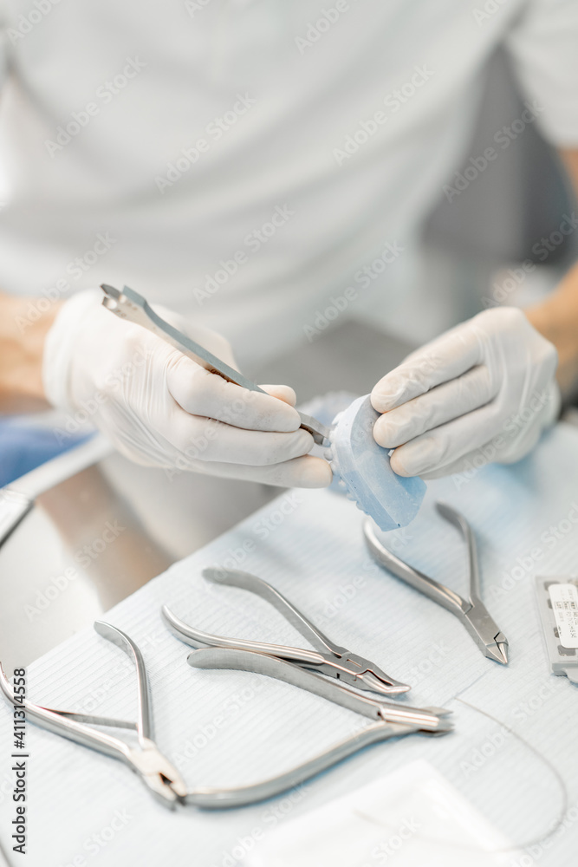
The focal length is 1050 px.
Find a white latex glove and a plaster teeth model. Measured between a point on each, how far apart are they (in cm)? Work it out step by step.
White latex glove: pixel (172, 399), depth ≈ 51.0 cm
Plaster teeth model: pixel (370, 469), depth ≈ 48.2 cm
Gap across the image ≈ 10.0 cm
Depth gap = 51.0 − 48.2 = 2.8 cm
Straight-line distance = √(gap across the image² + depth gap²) = √(10.0² + 2.8²) = 10.4 cm
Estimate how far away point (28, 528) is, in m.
0.55
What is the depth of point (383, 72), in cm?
69.5
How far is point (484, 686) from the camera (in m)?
0.45
